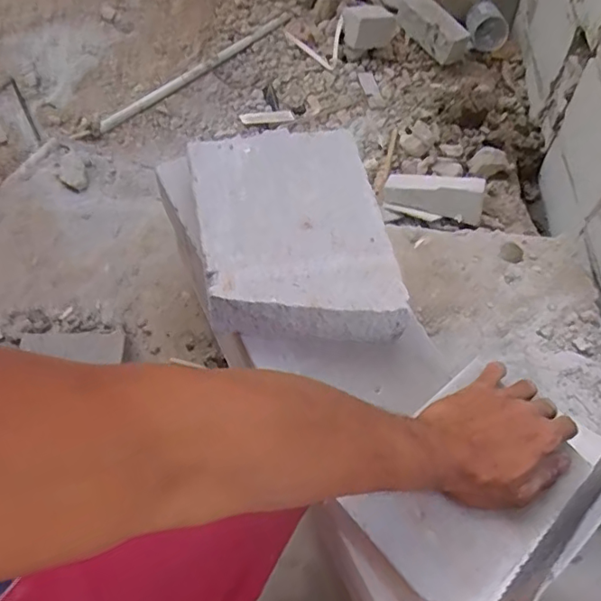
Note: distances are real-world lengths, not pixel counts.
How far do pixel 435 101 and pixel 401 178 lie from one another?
271 mm

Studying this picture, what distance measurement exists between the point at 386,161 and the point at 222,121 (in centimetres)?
36.5

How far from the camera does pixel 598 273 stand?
1.073 m

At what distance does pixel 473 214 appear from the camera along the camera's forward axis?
1110mm

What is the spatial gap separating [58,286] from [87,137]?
0.316 metres

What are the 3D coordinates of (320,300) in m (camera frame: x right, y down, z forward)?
(0.020, 0.000, 0.551)

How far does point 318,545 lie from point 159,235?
542 millimetres

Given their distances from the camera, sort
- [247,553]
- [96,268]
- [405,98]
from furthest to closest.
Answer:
1. [405,98]
2. [96,268]
3. [247,553]

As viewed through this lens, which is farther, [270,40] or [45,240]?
[270,40]

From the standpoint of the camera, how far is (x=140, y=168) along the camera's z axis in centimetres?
105.6

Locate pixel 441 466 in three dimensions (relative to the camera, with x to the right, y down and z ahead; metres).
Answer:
(0.103, 0.121, 0.408)

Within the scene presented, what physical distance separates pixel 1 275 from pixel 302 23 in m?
0.936

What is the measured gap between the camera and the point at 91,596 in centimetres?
39.0

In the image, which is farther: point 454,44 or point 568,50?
point 454,44

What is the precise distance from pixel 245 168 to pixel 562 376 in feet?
1.959

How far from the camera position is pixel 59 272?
2.916 ft

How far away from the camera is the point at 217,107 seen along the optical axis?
1.203 meters

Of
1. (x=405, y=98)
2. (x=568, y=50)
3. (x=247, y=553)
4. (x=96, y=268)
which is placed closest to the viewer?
(x=247, y=553)

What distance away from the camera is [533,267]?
996mm

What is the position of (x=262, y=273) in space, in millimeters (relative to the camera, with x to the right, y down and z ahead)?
(-39, -27, 560)

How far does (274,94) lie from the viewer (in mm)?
1255

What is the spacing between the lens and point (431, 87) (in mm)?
1344

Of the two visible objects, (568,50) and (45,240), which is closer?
(45,240)
